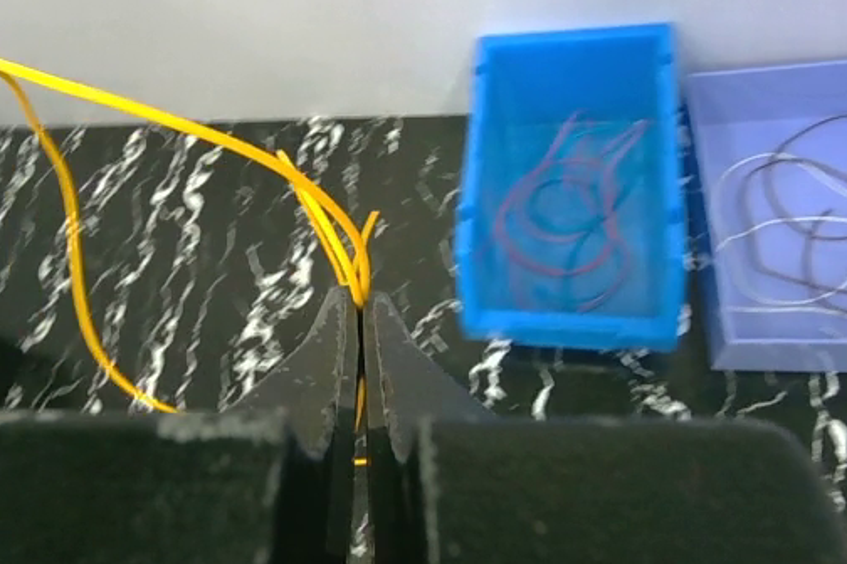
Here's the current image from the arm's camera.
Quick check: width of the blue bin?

6.0 in wide.

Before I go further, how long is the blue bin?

Best guess, 9.9 in.

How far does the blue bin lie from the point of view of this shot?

That's 19.3 in.

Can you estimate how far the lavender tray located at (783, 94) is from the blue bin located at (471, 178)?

The distance is about 10.8 in.

